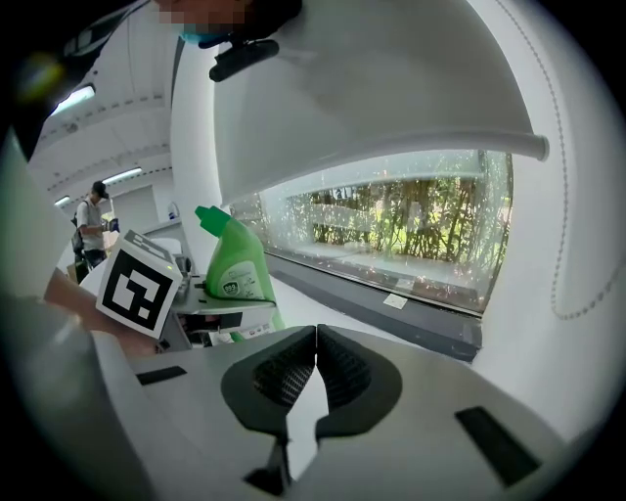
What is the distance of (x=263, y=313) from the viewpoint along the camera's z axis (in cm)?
16.9

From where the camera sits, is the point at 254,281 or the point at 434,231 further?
the point at 434,231

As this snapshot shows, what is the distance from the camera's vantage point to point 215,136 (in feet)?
1.524

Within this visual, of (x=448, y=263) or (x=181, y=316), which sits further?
(x=448, y=263)

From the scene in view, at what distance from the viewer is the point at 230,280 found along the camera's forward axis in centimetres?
15.6

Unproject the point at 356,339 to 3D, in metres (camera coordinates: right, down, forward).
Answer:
(0.026, 0.053, 0.080)

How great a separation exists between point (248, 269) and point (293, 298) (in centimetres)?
28.8

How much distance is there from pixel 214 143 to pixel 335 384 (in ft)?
2.681

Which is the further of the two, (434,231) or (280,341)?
(434,231)

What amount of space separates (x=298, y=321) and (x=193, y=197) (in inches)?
25.51

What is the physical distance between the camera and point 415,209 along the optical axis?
295 mm

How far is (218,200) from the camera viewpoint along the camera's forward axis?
57.7 cm

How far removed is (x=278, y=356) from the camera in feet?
0.215

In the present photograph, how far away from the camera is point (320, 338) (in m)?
0.093

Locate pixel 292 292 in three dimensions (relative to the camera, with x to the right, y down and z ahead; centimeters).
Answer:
(-6.6, 13.3, 45.6)

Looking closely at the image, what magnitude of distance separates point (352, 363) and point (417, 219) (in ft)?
1.132

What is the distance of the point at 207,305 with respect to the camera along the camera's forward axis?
0.125m
